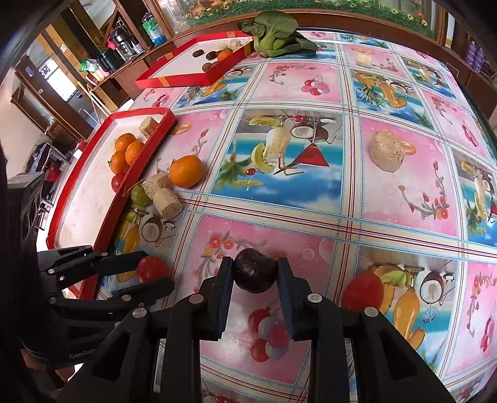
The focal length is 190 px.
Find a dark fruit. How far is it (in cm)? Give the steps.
Pixel: (254, 272)
Opposite edges: (234, 261), (273, 283)
Span in the image = sqrt((273 - 234)^2 + (283 - 261)^2) = 45 px
Actual span: about 2.7 cm
Distance from the camera = focal length * actual span / span in the image = 190 * 2.7 / 45 = 11.4 cm
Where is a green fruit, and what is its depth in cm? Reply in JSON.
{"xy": [139, 197], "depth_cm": 18.6}
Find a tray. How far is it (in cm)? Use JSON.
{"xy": [168, 72], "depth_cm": 35.3}
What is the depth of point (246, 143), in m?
0.203
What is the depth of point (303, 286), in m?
0.090
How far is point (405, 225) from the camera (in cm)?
13.2
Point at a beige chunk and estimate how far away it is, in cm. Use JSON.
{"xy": [166, 202], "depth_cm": 17.0}
